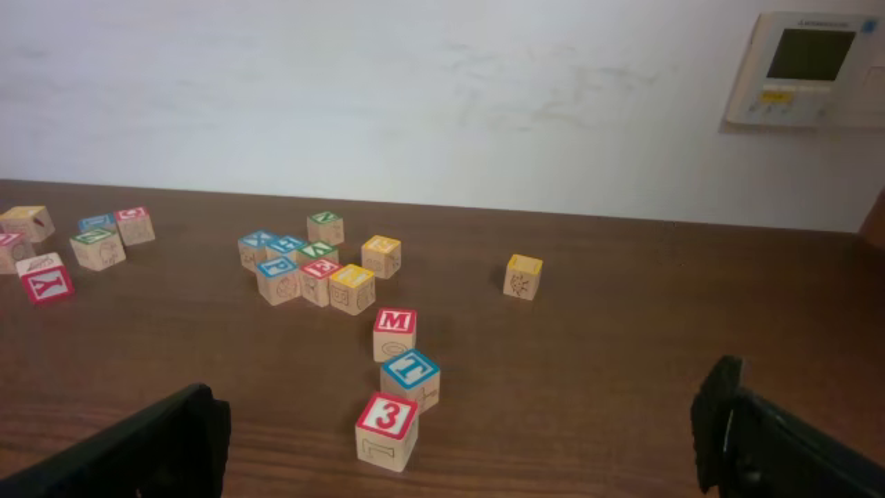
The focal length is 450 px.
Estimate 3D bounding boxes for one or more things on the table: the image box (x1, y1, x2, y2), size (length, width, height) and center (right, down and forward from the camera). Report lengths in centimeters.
1. wooden alphabet block: [355, 393, 419, 472], [3.4, 2.9, 3.1], [-3.2, 11.6, 27.6] cm

